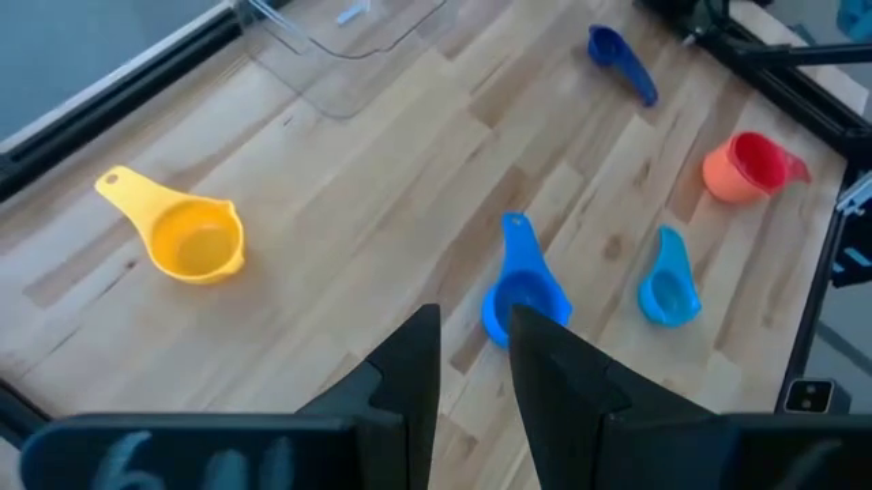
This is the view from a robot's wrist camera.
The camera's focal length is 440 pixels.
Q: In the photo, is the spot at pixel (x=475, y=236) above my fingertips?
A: Yes.
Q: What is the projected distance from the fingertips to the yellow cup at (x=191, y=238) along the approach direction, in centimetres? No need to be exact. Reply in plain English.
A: In the pointing direction, the distance still to close between the jaws and the yellow cup at (x=191, y=238) is 27 cm.
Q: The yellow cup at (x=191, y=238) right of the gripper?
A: No
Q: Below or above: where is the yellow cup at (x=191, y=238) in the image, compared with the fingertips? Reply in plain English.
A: The yellow cup at (x=191, y=238) appears above the fingertips in the image.
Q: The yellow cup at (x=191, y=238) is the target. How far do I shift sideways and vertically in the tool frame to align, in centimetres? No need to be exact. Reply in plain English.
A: The sideways and vertical offset from the gripper's axis to the yellow cup at (x=191, y=238) is 23 cm left and 7 cm down.
